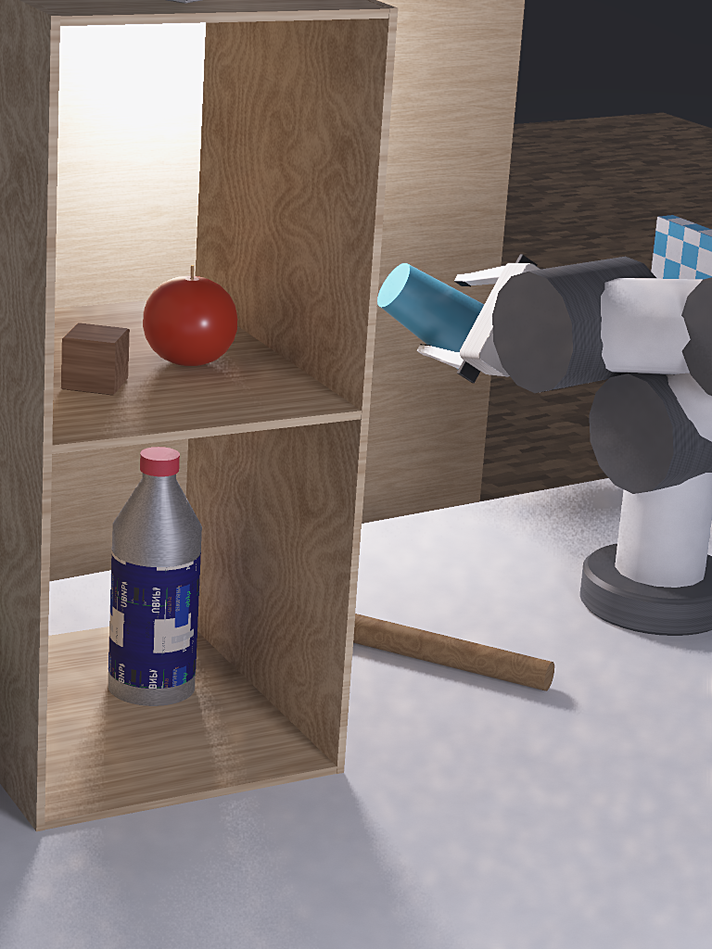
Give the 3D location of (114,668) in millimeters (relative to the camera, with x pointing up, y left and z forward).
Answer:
(-152, 189, 1809)

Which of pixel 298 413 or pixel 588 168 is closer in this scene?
pixel 298 413

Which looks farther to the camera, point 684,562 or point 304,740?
point 684,562

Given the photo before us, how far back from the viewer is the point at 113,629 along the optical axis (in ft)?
5.908

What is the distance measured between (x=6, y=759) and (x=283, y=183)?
0.464m

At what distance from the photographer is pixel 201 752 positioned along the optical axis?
173.8 cm

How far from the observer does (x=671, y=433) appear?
1.935 metres

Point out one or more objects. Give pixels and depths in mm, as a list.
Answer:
- cup (428, 308): 2214 mm

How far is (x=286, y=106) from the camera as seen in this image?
66.25 inches

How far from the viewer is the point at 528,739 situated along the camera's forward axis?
180.8 cm

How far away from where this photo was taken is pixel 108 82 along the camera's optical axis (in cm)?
221.9

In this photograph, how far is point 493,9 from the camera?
2441mm

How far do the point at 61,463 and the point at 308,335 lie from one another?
69.7cm

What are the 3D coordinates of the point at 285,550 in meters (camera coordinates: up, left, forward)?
(-0.058, 0.054, 1.770)

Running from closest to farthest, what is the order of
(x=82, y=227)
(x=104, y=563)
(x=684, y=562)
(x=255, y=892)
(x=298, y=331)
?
(x=255, y=892), (x=298, y=331), (x=684, y=562), (x=82, y=227), (x=104, y=563)

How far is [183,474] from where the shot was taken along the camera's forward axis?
2420 mm

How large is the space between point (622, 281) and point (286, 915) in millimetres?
675

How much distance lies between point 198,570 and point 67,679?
0.146 meters
